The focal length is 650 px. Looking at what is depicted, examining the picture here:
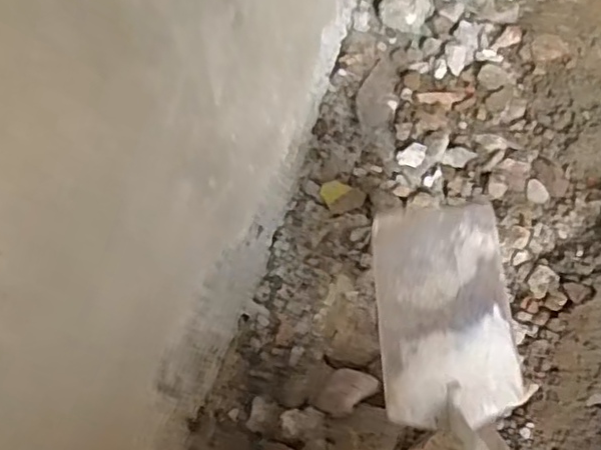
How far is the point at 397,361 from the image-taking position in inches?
15.84

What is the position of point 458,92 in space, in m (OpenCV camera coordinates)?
(0.174, -0.143, 0.715)

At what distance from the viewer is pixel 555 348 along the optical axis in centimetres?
56.2

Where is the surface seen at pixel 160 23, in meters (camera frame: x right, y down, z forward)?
(-0.069, -0.100, 0.354)

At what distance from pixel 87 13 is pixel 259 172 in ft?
0.83

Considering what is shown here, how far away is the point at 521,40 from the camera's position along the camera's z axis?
717mm

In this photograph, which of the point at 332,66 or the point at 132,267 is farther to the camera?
the point at 332,66

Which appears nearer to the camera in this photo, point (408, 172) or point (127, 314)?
point (127, 314)

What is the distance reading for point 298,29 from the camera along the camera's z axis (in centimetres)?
56.4

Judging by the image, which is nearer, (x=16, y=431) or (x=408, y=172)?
(x=16, y=431)

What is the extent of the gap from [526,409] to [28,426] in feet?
1.35

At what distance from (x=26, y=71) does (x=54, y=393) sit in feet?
0.49

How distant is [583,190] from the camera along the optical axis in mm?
640

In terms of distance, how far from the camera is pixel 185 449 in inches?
19.43

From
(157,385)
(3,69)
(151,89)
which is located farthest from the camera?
(157,385)

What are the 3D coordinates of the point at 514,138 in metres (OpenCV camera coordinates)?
(0.227, -0.091, 0.681)

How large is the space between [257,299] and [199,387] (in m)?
0.11

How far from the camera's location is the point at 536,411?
1.798ft

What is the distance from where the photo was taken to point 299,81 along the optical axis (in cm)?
59.7

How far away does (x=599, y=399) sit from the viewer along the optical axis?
0.53 m

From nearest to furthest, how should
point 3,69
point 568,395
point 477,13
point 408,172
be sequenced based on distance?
point 3,69 → point 568,395 → point 408,172 → point 477,13

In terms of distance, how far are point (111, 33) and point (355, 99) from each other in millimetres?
397

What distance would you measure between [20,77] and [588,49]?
636 millimetres
